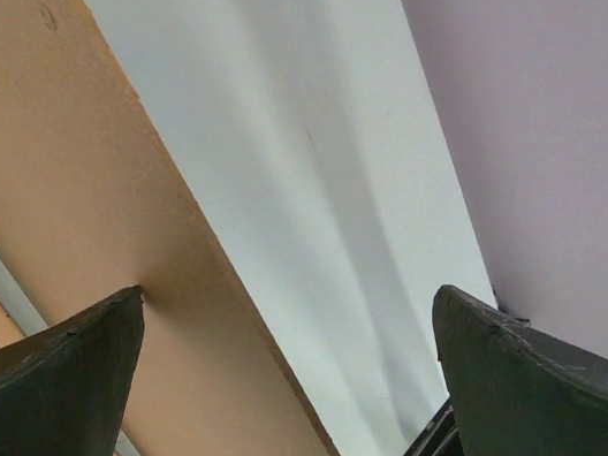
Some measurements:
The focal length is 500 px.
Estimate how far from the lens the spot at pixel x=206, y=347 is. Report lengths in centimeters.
It's roughly 14.5 centimeters from the lens.
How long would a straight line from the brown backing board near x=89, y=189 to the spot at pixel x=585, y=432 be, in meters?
About 0.133 meters apart.
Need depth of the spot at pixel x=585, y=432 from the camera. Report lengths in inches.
I'd say 2.9 inches.
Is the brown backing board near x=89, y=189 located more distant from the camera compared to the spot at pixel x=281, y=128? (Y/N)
N.
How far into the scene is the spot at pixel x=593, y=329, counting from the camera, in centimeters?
That's 74.7 centimeters.
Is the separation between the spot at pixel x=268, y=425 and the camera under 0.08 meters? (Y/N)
N.
